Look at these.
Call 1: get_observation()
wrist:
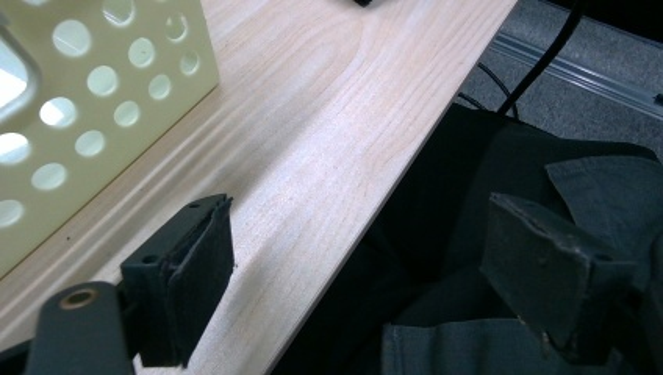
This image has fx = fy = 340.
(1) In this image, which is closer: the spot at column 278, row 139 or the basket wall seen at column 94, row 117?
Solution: the basket wall seen at column 94, row 117
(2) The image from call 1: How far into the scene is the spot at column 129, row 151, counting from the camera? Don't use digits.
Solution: one hundred twenty-seven millimetres
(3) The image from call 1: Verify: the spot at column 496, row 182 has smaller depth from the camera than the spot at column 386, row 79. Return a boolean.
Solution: false
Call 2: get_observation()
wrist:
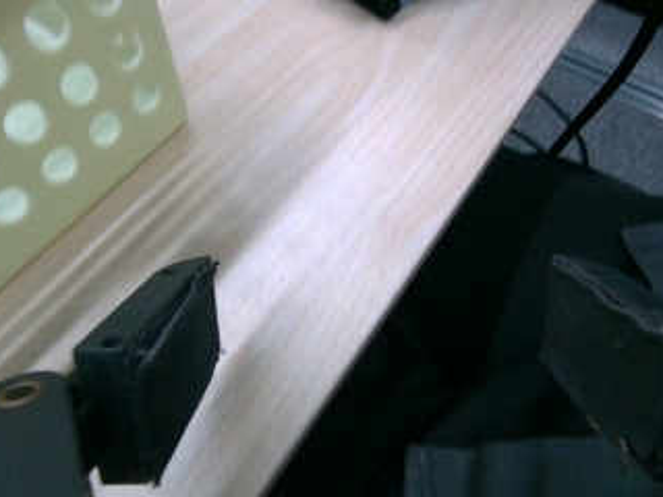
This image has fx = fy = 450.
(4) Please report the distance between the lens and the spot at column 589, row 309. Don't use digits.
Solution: seventy-eight millimetres
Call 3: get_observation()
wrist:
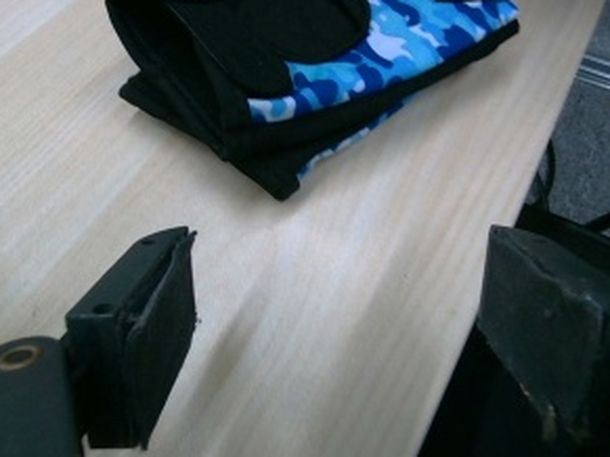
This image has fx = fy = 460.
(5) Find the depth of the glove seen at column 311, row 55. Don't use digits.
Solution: one hundred thirty-six millimetres
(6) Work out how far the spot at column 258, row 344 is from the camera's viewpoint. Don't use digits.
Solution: one hundred twenty-two millimetres
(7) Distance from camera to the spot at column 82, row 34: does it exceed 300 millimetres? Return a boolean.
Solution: false
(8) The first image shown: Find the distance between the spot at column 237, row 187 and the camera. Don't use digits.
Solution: one hundred thirty millimetres
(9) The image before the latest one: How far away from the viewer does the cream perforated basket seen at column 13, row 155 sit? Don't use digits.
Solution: one hundred five millimetres
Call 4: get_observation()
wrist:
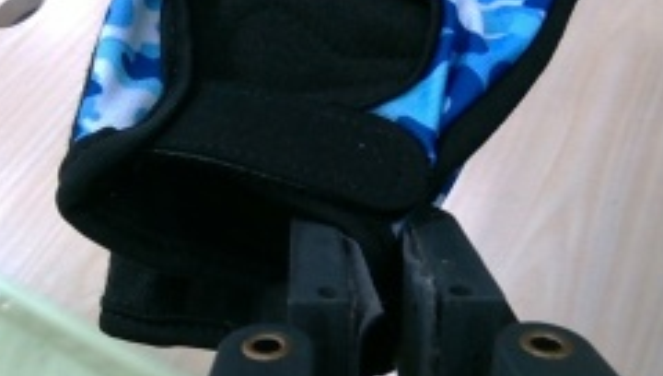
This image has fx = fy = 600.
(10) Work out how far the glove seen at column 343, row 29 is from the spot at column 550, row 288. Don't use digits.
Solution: one hundred eighty-three millimetres
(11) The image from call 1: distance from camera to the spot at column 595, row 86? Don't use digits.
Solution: one thousand two hundred fifteen millimetres
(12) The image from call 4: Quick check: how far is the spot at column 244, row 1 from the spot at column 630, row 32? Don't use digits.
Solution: two hundred seventy-nine millimetres
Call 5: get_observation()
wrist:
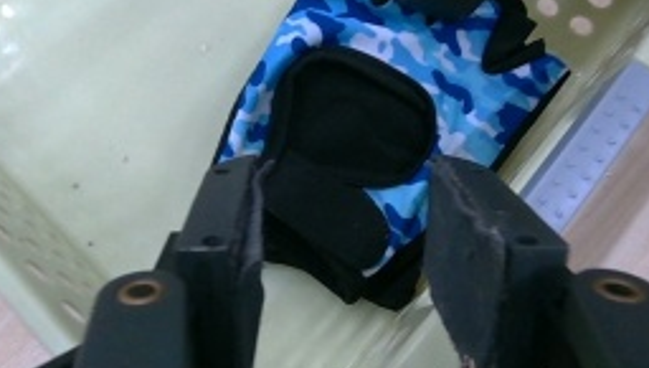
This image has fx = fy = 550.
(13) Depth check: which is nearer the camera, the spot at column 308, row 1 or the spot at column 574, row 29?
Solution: the spot at column 308, row 1
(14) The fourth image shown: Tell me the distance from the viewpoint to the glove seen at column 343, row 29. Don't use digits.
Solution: ninety-eight millimetres
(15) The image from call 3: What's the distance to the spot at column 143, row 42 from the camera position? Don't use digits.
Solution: one hundred thirty-six millimetres
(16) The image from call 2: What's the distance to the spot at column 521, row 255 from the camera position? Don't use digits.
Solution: two hundred sixty-five millimetres
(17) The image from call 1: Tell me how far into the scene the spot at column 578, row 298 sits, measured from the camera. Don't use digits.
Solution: sixty-four millimetres
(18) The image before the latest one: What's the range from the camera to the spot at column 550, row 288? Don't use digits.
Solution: two hundred forty-four millimetres
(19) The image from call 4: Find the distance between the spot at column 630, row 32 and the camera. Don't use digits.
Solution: three hundred fifteen millimetres
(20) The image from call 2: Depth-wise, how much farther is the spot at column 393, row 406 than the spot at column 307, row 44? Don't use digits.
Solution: forty-five millimetres
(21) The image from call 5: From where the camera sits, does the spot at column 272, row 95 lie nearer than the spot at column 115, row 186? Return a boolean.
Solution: true
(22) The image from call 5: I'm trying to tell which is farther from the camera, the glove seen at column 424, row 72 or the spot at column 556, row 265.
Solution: the glove seen at column 424, row 72
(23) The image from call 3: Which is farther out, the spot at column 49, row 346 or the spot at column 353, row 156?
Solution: the spot at column 353, row 156
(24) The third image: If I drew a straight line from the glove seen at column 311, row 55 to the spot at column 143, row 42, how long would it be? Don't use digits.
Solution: fifty-one millimetres
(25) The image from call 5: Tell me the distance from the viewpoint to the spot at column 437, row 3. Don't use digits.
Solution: one hundred seventy millimetres
